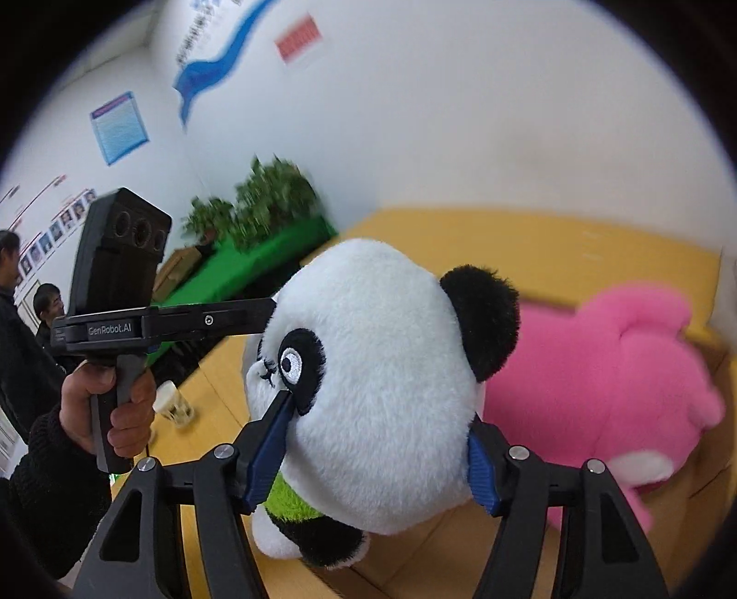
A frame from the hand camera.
Query: pixel (284, 167) further than 40 cm from cam
(Y/N)
Result: Y
Query: farther from camera: pixel (385, 505) or pixel (212, 96)? Answer in a sentence.
Result: Looking at pixel (385, 505) and pixel (212, 96), the one further back is pixel (212, 96).
Query: Is pixel (365, 269) less than 7 cm from the camera? (Y/N)
Result: N
Query: Of pixel (295, 379) and pixel (182, 499), which one is farther from the camera? Answer in a sentence.
Result: Comparing pixel (295, 379) and pixel (182, 499), the more distant object is pixel (295, 379).
Query: Distance from pixel (176, 271) to pixel (182, 499)? [centimeters] Round it. Answer in a sentence.
Result: A string stretched from pixel (182, 499) to pixel (176, 271) would measure 150 cm.
Query: Depth to pixel (176, 271), please. [centimeters] Round it. Answer in a sentence.
Result: The scene depth at pixel (176, 271) is 120 cm.
Query: Could you work out the distance between pixel (284, 167) and pixel (295, 379)? [centimeters] Round it. Answer in a sentence.
Result: Pixel (284, 167) and pixel (295, 379) sit about 116 cm from each other.
